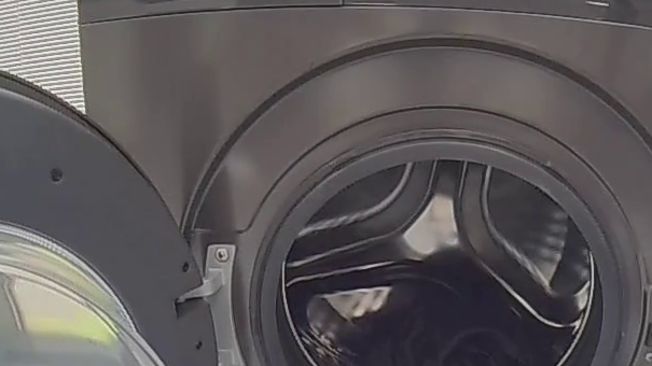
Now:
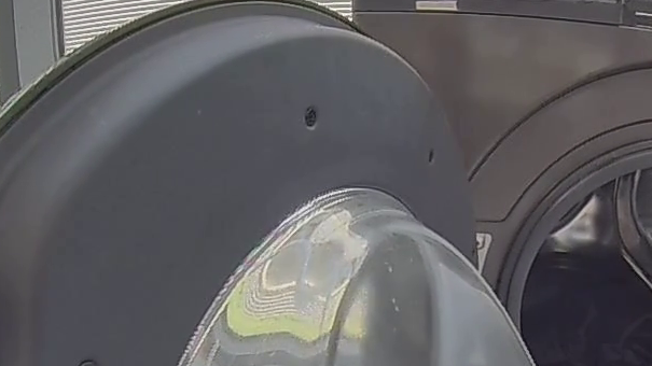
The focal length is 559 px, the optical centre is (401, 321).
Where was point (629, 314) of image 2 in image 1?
[451, 328]
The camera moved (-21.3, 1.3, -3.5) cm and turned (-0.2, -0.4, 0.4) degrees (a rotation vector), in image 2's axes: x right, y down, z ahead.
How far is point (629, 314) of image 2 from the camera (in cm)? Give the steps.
Same point in image 1: (451, 328)
Lens distortion: too large to triangulate
Depth ≈ 64.5 cm
